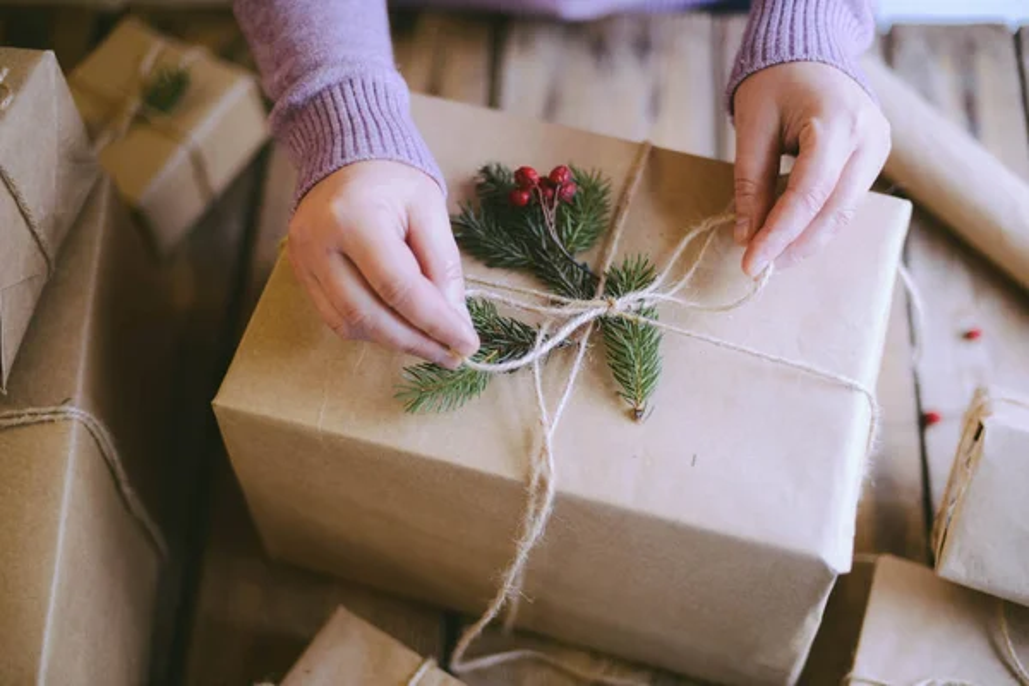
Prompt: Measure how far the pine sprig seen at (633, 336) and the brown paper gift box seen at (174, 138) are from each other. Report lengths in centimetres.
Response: 42.8 cm

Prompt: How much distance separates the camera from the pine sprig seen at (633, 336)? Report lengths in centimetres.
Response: 81.2 cm

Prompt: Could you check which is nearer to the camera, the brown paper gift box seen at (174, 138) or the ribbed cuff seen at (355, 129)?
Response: The ribbed cuff

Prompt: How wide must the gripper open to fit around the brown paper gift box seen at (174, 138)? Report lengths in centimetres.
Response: 12.6 cm

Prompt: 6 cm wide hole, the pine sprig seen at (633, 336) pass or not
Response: Yes

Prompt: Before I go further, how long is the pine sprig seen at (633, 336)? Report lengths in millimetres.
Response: 87 mm

